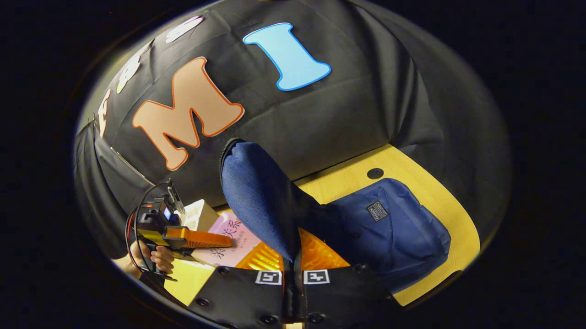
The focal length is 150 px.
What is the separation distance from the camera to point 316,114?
37.8cm

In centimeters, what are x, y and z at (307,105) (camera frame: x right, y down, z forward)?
(4.2, -19.6, 36.2)

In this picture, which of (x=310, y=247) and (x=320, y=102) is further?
(x=320, y=102)

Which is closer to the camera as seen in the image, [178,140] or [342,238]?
[342,238]

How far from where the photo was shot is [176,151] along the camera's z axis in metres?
0.383

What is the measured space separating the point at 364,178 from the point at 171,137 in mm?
638

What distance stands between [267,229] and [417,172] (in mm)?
437

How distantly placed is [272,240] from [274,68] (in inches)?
16.47

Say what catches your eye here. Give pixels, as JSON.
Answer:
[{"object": "table", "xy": [439, 201]}, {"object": "schoolbag", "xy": [389, 228]}, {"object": "book", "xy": [245, 241]}]

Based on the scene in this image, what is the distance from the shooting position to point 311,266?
0.077 m

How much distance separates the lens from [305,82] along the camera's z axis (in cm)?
32.7

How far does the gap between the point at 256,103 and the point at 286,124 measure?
0.107m

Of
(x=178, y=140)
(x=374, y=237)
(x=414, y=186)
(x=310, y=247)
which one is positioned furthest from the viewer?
(x=178, y=140)

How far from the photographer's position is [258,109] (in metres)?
0.361

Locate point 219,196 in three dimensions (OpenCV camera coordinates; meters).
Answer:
(-0.299, 0.128, 0.545)

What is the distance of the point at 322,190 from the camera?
44.6 centimetres

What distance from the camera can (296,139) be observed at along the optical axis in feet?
1.357

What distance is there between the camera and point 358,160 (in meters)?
0.483
